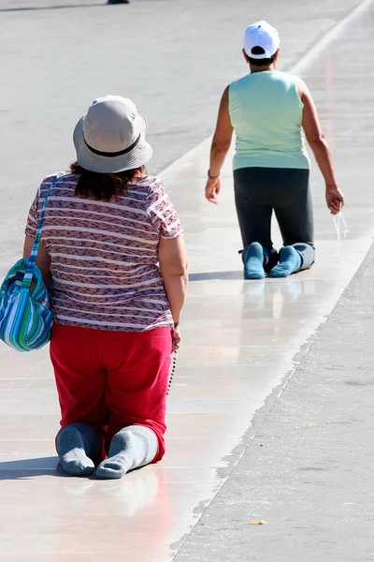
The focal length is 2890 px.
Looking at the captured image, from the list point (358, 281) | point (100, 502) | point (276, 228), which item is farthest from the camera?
point (276, 228)

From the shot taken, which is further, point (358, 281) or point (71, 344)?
point (358, 281)

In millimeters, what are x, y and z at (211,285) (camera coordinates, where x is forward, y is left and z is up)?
(18234, -156, -27)

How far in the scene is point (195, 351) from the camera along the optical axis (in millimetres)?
14930

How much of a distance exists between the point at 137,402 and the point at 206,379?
265cm

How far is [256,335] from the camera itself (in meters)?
15.5

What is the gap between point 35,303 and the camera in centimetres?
1086

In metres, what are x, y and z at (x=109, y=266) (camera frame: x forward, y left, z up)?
(10.95, 0.29, 0.05)

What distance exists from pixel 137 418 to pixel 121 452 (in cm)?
38

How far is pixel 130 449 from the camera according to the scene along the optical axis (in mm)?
10789

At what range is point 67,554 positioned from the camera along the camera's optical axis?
9180 mm

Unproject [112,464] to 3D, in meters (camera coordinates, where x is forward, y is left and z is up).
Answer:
(10.75, 0.28, -0.68)

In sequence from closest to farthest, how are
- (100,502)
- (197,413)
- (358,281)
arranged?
(100,502), (197,413), (358,281)

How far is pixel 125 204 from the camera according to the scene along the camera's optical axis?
10789 millimetres

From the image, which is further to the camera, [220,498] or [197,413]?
[197,413]

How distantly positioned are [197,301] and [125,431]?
257 inches

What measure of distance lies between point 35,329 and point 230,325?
17.4 ft

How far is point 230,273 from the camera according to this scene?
62.3ft

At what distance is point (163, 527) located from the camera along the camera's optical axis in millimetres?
9656

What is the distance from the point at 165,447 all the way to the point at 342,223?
35.7ft

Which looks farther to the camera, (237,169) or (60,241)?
(237,169)

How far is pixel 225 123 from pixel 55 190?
25.1ft

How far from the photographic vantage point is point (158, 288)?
1113 centimetres
